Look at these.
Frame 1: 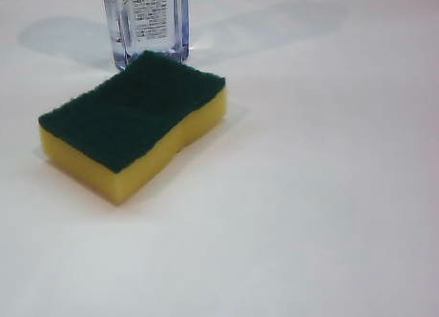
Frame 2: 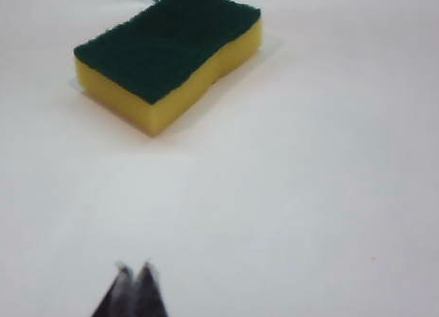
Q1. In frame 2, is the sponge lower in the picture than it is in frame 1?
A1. no

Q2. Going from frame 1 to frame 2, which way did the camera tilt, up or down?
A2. down

